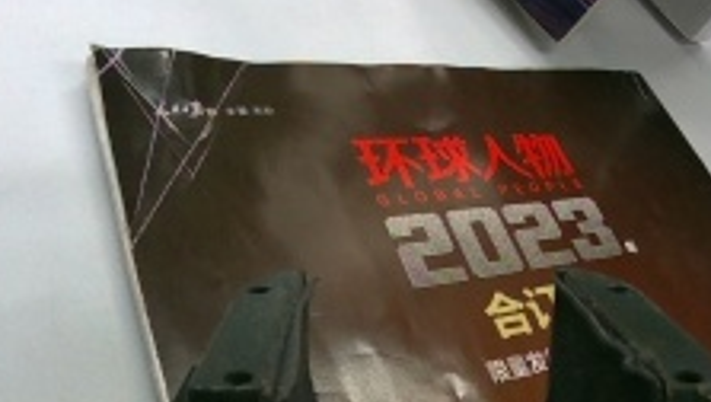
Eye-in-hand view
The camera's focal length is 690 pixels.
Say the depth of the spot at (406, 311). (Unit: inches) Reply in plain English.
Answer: Roughly 6.6 inches from the viewpoint.
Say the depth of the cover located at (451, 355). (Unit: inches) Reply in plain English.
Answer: Roughly 6.5 inches from the viewpoint.
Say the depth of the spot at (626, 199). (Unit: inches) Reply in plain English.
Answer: Roughly 8.9 inches from the viewpoint.
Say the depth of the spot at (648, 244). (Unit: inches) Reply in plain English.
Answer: Roughly 8.5 inches from the viewpoint.
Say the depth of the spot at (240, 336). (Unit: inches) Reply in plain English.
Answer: Roughly 3.2 inches from the viewpoint.
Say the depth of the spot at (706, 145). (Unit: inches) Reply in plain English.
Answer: Roughly 10.7 inches from the viewpoint.
